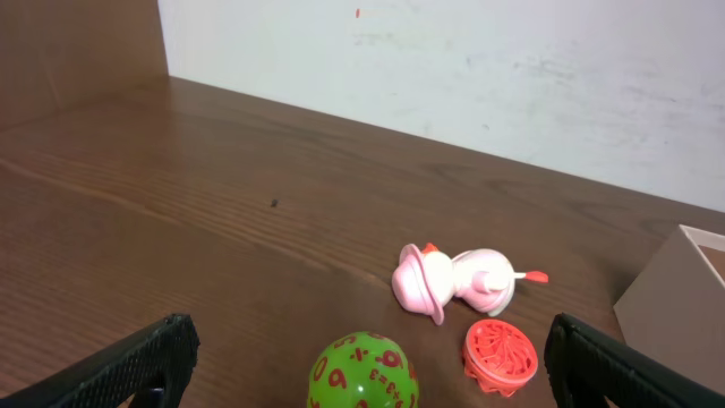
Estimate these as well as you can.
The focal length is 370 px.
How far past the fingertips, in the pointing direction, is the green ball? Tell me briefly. 6.2 cm from the fingertips.
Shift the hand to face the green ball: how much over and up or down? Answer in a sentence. The move is 0.0 cm right and 9.4 cm down.
